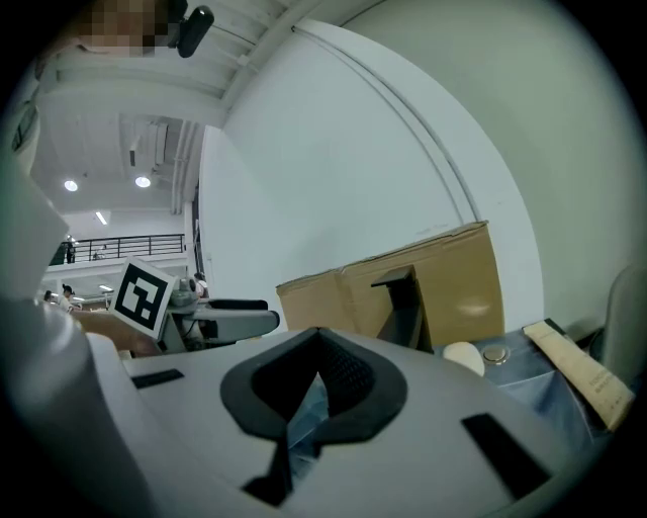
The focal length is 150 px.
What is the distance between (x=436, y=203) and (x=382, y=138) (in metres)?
0.20

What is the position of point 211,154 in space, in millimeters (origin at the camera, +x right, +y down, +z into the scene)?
(-1361, -1250, 1408)

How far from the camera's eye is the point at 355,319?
34.4 cm

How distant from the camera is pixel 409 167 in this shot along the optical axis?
10.61 inches

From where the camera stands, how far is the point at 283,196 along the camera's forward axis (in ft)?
1.76

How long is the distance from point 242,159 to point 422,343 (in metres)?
1.15

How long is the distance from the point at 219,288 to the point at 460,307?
5.319 feet

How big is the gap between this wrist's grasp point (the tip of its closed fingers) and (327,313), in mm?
312

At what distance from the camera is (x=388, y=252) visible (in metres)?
0.28

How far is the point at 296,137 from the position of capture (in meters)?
0.47

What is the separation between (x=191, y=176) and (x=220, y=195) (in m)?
4.38

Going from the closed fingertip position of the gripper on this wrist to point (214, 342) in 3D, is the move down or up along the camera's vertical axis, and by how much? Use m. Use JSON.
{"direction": "down", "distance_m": 0.037}

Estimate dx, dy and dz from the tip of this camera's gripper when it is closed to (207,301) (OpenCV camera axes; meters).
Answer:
(-0.158, 0.012, 0.077)

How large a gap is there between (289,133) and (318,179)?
0.29 m

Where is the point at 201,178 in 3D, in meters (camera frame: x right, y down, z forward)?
(-1.826, -1.173, 1.785)

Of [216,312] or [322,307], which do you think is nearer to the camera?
[216,312]

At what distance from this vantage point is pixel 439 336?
226 mm

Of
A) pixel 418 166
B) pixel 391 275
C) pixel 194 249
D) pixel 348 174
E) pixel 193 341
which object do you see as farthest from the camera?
pixel 194 249

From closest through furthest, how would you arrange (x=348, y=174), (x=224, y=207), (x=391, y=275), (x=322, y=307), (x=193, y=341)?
(x=193, y=341)
(x=391, y=275)
(x=348, y=174)
(x=322, y=307)
(x=224, y=207)

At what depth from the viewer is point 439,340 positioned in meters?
0.23

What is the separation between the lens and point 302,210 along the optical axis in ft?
1.56

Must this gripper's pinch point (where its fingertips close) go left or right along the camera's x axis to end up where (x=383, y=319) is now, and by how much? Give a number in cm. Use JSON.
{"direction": "right", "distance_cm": 13.4}

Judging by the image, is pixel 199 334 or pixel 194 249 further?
pixel 194 249

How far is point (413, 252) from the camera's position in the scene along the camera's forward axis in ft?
0.83

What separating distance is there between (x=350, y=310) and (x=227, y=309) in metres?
0.26

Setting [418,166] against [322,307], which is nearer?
[418,166]

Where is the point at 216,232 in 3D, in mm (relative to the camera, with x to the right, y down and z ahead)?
(-944, -218, 1186)
